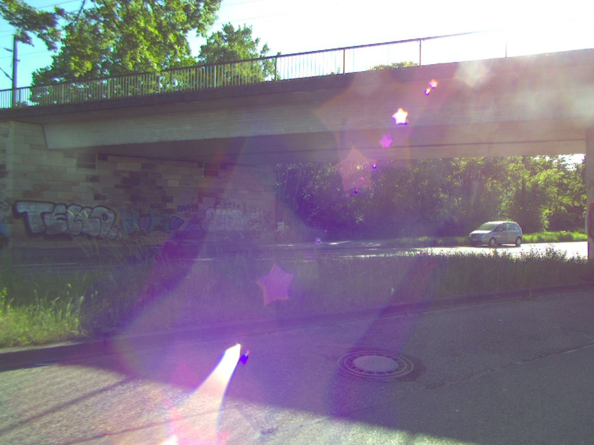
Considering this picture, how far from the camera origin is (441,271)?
789cm

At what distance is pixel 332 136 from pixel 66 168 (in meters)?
13.1

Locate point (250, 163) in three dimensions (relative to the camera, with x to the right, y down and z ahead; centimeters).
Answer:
(-265, -331, 2444)

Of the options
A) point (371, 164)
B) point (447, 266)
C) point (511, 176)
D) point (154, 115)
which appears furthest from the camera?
point (511, 176)

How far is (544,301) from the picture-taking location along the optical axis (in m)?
6.79

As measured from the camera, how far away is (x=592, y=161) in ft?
41.6

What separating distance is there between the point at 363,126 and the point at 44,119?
49.0 feet

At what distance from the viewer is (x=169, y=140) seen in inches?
710

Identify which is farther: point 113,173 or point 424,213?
point 424,213

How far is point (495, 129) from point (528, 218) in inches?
1293

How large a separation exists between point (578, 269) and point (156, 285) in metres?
8.67

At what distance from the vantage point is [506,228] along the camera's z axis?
26.3 m

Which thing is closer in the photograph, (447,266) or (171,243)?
(447,266)

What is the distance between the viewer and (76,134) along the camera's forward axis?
1947cm

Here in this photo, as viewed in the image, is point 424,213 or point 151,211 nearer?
point 151,211

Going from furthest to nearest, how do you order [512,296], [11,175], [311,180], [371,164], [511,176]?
1. [511,176]
2. [371,164]
3. [311,180]
4. [11,175]
5. [512,296]

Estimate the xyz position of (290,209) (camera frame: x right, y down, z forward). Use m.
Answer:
(-0.45, -0.92, 30.63)

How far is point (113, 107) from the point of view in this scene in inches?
690

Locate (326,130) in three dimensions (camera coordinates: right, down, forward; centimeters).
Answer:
(114, -330, 1521)

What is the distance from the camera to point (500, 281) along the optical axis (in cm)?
749

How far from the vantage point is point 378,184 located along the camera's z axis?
3807 centimetres

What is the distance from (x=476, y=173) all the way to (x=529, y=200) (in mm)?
6134

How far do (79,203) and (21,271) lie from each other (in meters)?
14.8
